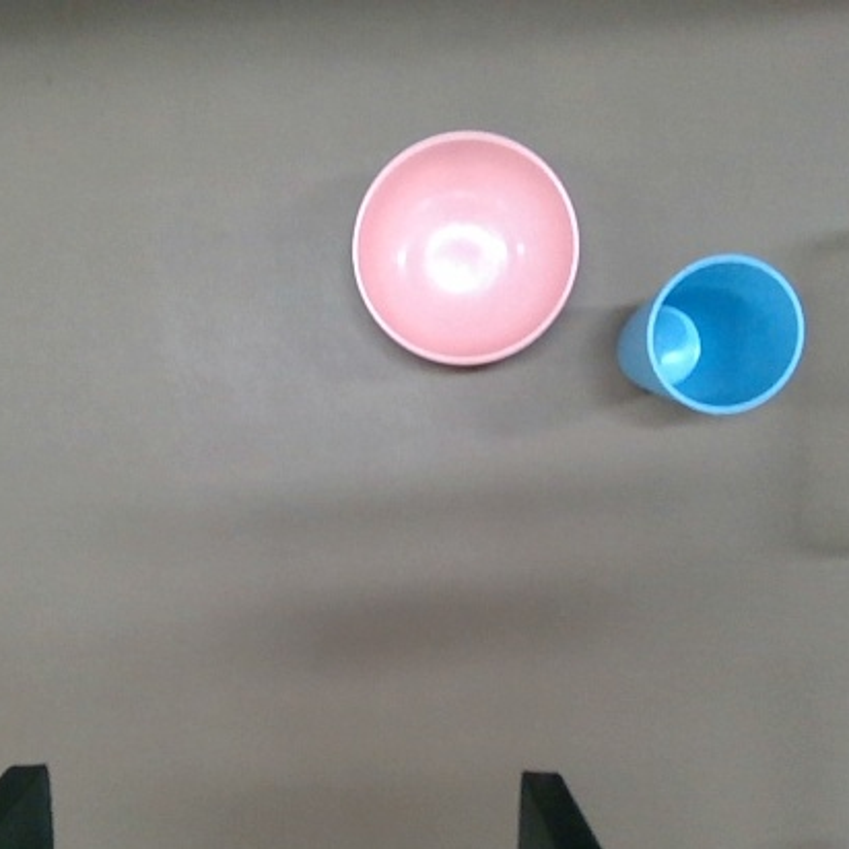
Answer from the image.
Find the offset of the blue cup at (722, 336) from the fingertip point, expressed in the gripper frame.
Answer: Shift 0.249 m to the right, 0.121 m up and 0.344 m forward.
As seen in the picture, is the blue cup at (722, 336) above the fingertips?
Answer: Yes.
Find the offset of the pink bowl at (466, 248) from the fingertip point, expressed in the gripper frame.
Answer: Shift 0.093 m to the right, 0.179 m up and 0.373 m forward.
